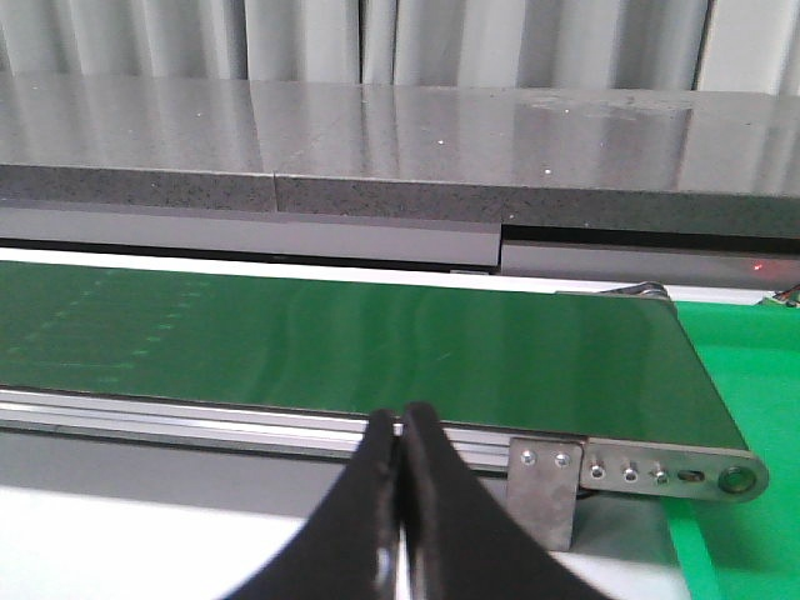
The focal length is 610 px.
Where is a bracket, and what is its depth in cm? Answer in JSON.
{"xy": [543, 465], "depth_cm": 29.9}
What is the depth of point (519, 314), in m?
0.40
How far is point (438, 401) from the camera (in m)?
0.32
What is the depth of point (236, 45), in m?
1.24
